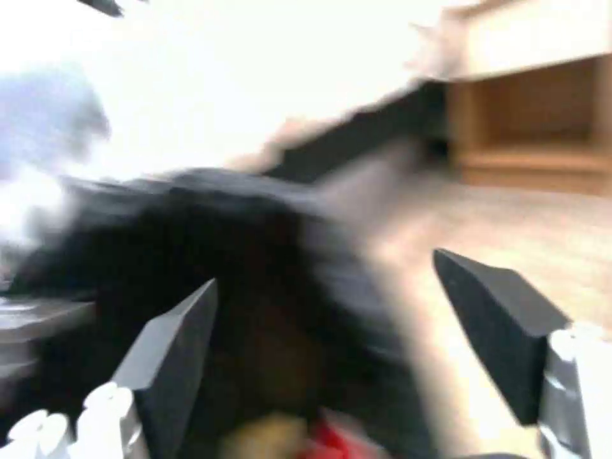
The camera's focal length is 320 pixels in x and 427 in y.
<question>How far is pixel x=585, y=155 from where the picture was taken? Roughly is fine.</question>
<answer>about 33 in</answer>
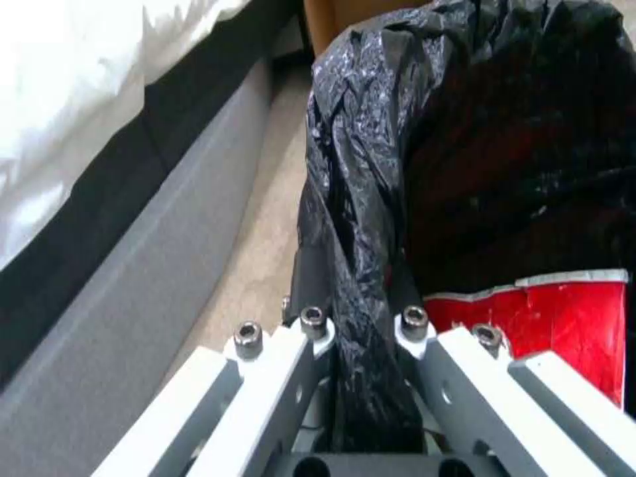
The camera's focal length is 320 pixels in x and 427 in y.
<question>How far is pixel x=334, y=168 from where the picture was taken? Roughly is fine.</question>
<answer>about 4 in</answer>
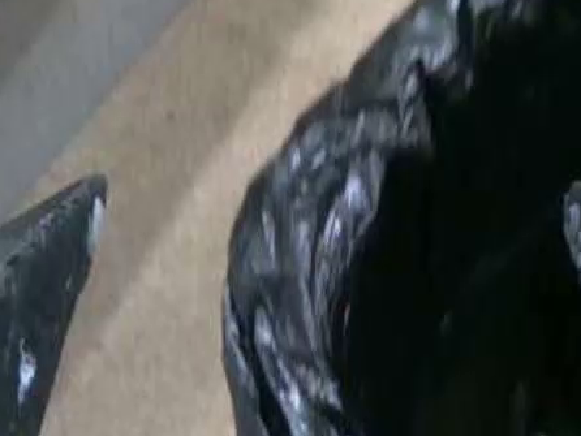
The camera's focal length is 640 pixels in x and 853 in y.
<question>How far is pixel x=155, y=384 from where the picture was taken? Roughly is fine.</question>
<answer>about 17 in</answer>
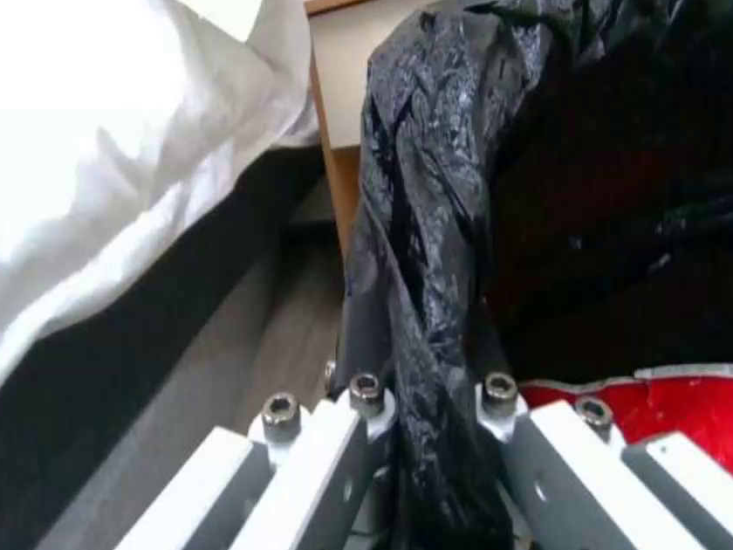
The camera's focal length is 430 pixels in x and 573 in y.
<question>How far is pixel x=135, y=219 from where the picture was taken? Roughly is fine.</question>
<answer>about 14 in</answer>
